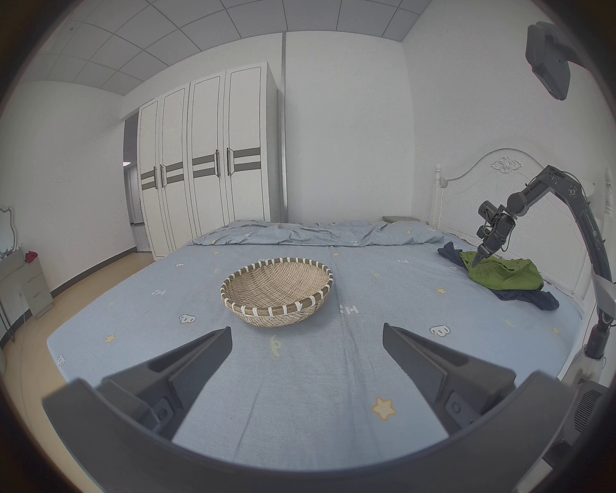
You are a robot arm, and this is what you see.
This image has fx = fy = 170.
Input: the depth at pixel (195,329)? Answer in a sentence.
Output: The z-distance from the camera to pixel (195,329) is 0.32 meters.
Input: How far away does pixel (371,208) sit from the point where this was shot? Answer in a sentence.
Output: The distance from the camera to pixel (371,208) is 1.86 meters.
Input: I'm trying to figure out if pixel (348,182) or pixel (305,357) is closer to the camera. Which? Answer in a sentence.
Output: Between pixel (348,182) and pixel (305,357), the one that comes first in depth is pixel (305,357).
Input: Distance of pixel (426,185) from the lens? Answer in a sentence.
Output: The camera sees pixel (426,185) at a depth of 1.47 meters.
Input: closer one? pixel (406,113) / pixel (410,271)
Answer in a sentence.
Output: Between pixel (410,271) and pixel (406,113), the nearer to the camera turns out to be pixel (410,271).
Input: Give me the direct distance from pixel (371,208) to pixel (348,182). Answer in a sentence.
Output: Between pixel (371,208) and pixel (348,182), the distance is 0.40 meters.
